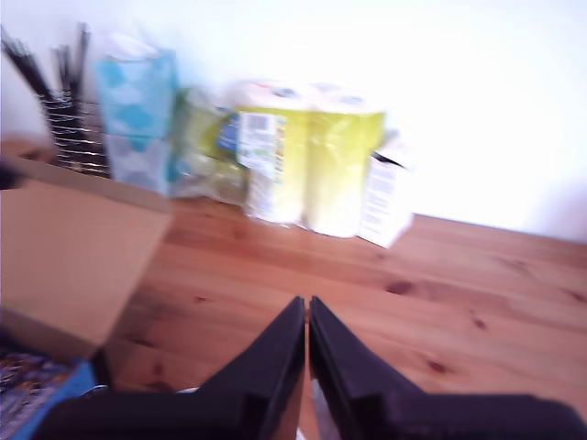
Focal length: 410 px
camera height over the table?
The camera is at 388 millimeters.

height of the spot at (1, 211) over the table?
Its height is 140 millimeters.

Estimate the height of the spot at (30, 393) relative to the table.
It's 43 millimeters up.

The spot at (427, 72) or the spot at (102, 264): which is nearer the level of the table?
It's the spot at (102, 264).

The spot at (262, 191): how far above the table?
It's 66 millimeters up.

